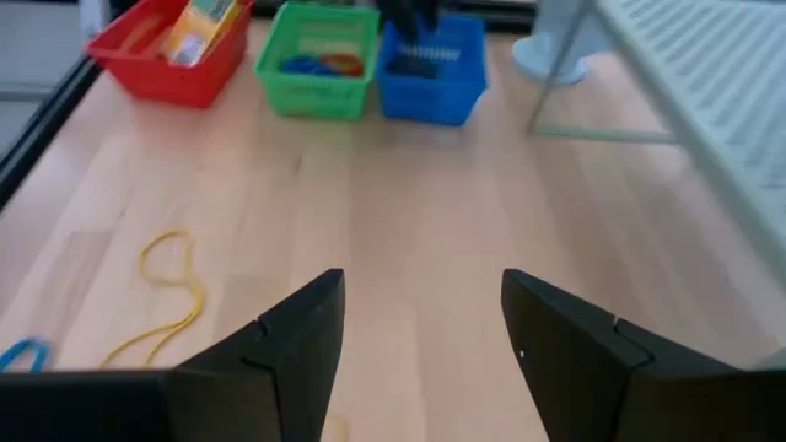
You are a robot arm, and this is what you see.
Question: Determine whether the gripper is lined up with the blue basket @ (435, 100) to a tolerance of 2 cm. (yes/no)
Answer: No.

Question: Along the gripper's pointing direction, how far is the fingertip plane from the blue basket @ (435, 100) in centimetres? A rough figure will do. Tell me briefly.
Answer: The approach depth from the fingertips to the blue basket @ (435, 100) is about 33 cm.

